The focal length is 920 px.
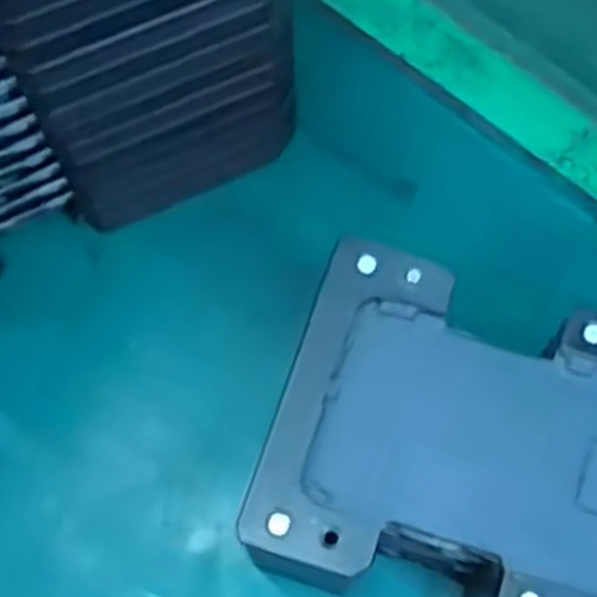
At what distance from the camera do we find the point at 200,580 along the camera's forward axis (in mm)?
366

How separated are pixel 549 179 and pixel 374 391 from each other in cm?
17.4

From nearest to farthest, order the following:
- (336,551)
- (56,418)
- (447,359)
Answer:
1. (336,551)
2. (447,359)
3. (56,418)

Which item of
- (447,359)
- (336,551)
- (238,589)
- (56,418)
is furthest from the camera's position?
(56,418)

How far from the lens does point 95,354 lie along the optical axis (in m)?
0.411

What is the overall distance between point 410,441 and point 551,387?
0.172 feet

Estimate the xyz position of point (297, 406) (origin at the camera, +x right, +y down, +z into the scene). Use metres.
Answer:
(0.000, 0.036, 0.305)

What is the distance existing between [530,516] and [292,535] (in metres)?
0.078

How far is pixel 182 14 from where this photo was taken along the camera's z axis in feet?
1.046

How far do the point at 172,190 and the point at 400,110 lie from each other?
116mm

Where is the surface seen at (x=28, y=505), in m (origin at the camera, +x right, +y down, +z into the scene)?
(-0.111, 0.086, 0.386)

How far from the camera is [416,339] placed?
1.044 ft

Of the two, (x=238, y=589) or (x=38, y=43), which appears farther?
(x=238, y=589)

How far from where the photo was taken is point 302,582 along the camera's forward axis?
36.3cm

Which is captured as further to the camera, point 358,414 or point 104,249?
point 104,249

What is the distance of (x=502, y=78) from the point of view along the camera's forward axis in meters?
0.447

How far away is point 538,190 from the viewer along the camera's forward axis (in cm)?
42.8

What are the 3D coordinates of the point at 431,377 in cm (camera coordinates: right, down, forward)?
(4.6, 2.7, 31.3)

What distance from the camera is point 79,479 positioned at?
39.0 centimetres

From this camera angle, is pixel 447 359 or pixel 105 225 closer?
pixel 447 359

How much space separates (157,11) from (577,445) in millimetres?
201

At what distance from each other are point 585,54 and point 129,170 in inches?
9.40

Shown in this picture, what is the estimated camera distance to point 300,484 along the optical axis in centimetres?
29.6
